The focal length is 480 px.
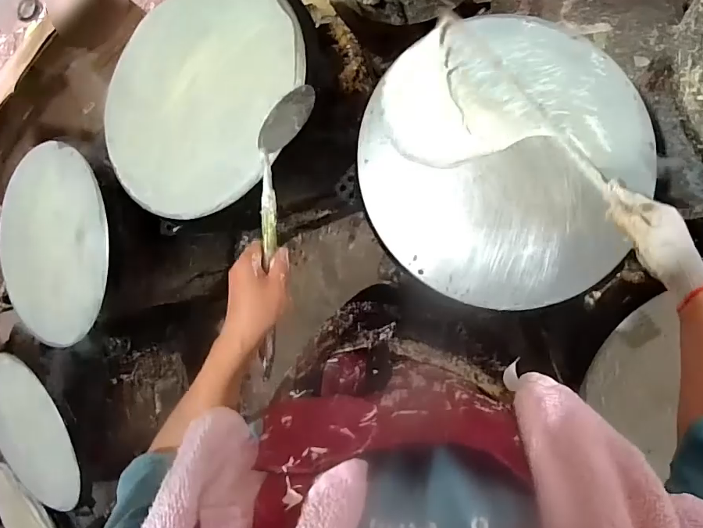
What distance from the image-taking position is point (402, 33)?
1.178 metres

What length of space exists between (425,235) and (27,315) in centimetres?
81.0

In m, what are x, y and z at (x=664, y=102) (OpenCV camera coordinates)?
(0.521, -0.285, 0.661)

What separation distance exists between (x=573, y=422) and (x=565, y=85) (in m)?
0.435

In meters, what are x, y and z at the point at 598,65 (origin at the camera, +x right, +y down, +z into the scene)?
(0.311, -0.265, 0.531)

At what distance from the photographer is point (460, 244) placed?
59.4 centimetres

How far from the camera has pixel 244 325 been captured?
19.17 inches

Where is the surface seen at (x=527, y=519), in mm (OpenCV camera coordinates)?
(92, 144, 228)

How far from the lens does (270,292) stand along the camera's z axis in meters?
0.505

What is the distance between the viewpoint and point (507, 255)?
1.905 feet

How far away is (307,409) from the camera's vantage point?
1.195ft

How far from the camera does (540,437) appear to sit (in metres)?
0.293

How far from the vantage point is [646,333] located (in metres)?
0.542

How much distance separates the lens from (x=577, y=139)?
542 mm
